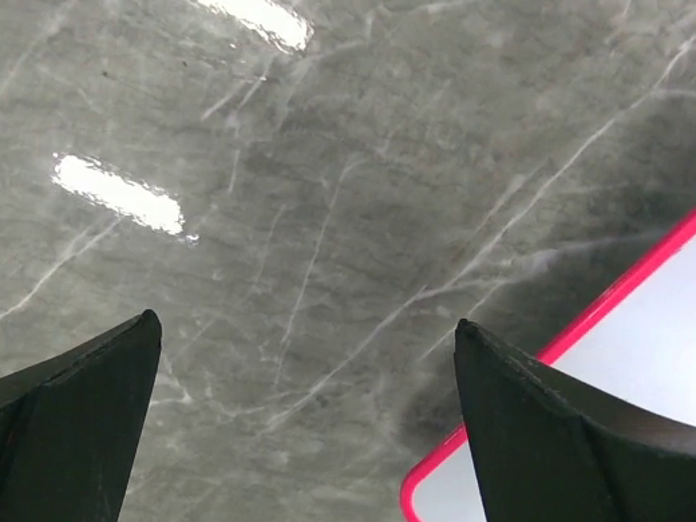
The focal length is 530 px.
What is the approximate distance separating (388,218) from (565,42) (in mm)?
111

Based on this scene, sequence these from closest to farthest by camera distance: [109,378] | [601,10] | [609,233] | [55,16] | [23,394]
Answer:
[23,394] < [109,378] < [55,16] < [601,10] < [609,233]

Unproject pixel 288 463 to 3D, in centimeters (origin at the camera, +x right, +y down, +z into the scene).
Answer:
(-3.3, 11.2, 28.7)

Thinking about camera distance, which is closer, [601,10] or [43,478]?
[43,478]

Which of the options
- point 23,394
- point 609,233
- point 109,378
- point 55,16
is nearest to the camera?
point 23,394

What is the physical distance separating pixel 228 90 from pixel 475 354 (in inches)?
6.11

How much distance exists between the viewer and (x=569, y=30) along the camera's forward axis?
23.5 cm

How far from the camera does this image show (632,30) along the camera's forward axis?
240 millimetres

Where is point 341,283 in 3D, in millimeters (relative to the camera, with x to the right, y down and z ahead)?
(-3, 11, 257)

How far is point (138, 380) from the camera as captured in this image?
13.0 cm

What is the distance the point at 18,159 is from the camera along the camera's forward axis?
0.706 ft

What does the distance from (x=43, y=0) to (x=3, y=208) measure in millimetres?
87

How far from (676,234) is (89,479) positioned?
8.31 inches

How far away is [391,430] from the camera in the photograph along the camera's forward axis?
29.0cm

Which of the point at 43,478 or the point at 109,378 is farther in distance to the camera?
the point at 109,378

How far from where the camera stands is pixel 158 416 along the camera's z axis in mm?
265

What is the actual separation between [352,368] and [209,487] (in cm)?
10.6

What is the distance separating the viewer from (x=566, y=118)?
24.9 cm

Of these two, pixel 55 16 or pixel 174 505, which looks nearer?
pixel 55 16

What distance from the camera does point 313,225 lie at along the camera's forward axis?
0.805 ft

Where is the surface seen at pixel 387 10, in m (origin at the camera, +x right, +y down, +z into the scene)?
(0.016, -0.105, 0.220)

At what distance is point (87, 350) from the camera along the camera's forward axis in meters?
0.112

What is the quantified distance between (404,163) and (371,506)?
0.656ft
